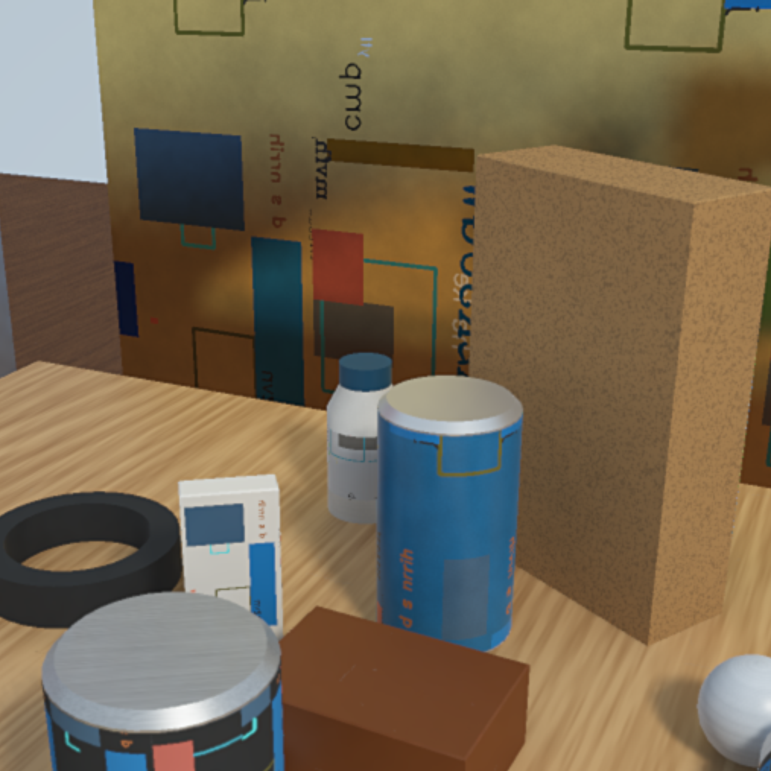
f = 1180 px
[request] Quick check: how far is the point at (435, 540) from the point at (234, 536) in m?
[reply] 0.09
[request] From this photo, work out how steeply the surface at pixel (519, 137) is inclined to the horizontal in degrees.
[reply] 90
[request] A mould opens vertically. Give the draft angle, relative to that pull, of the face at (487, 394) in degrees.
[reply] 90
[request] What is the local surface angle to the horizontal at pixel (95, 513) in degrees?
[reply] 90
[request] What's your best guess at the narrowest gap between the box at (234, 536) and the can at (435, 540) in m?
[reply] 0.05
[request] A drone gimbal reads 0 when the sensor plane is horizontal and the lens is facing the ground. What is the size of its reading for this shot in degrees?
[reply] 69
